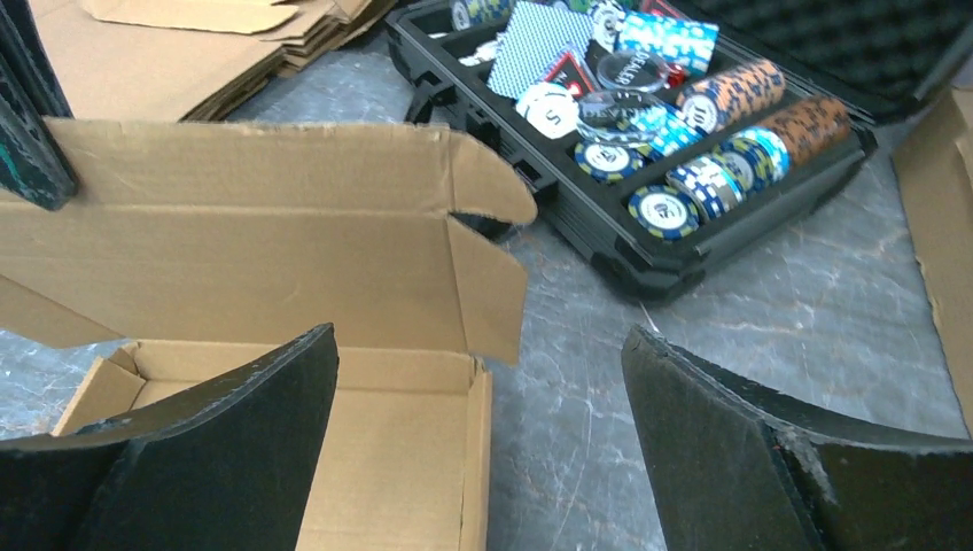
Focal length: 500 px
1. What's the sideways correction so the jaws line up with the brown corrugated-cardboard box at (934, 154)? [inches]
12.2 inches to the right.
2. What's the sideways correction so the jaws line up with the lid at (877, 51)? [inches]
10.3 inches to the right.
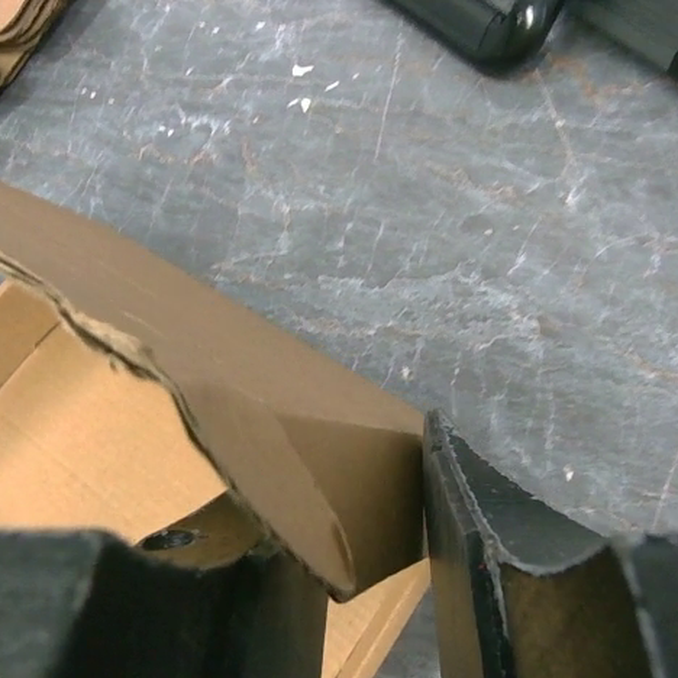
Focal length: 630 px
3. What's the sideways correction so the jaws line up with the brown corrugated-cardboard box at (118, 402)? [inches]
4.3 inches to the left.
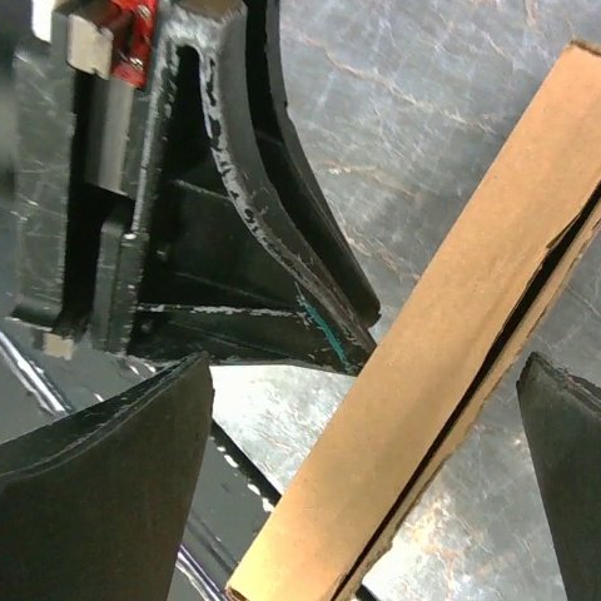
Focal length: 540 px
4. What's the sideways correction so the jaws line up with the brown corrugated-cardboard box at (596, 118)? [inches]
2.5 inches to the right.
